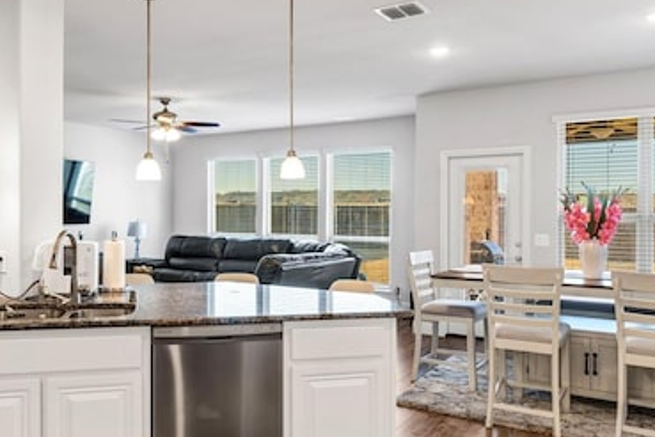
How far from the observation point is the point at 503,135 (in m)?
6.52

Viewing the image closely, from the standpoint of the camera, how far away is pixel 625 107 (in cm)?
597

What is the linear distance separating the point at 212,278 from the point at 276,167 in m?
2.35

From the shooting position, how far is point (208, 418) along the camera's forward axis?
275cm

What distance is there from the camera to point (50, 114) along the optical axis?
3478 millimetres

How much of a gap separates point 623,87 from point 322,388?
15.2 feet

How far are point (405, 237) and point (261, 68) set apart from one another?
151 inches

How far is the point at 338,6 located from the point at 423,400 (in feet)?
9.10

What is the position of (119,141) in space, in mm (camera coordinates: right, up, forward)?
(-3335, 1231, 9646)

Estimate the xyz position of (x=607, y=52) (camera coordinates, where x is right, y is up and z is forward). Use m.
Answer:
(2.30, 1.37, 5.33)

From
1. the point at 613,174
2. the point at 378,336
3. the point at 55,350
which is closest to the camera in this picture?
the point at 55,350

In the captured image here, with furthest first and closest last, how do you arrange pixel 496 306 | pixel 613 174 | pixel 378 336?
pixel 613 174
pixel 496 306
pixel 378 336

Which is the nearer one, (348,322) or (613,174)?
(348,322)

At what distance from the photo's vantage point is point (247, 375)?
2.79 metres

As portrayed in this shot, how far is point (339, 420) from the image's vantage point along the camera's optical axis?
114 inches

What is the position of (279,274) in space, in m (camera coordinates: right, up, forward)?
(-0.50, -0.58, 6.28)

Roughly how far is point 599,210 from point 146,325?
11.2ft

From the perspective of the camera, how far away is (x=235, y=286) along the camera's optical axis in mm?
3794

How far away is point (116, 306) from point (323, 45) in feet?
9.78

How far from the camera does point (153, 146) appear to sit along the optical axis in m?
10.4

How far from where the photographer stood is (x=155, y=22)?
4.37 m

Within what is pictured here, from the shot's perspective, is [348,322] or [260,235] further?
[260,235]
